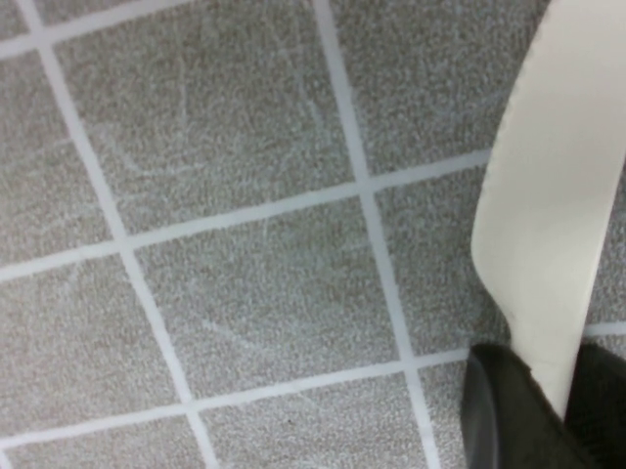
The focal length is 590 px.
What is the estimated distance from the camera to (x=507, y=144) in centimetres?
10.8

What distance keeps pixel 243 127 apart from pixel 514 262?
57 mm

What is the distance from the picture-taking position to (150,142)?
109 mm

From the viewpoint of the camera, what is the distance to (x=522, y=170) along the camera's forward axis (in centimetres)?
10.9

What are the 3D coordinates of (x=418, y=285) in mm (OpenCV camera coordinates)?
(21, 8, 114)

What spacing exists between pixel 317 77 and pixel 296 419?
2.79 inches

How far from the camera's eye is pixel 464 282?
0.114 meters

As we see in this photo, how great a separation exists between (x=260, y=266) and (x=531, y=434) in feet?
0.187

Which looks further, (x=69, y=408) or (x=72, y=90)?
(x=69, y=408)

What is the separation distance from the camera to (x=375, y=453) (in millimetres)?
128

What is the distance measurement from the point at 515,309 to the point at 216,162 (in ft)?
0.209

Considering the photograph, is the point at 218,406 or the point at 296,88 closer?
the point at 296,88

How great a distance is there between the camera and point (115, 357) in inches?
4.93

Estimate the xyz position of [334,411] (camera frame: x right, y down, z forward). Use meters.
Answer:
(0.005, 0.036, 0.125)

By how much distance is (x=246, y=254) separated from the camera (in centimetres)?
11.5

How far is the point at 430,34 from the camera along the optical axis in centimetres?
10.1

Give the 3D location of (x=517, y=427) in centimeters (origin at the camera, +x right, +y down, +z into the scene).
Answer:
(2.9, 2.6, 8.2)

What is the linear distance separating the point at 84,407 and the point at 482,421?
0.277 feet

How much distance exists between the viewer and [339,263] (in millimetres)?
114

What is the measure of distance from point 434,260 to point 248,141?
0.042 m
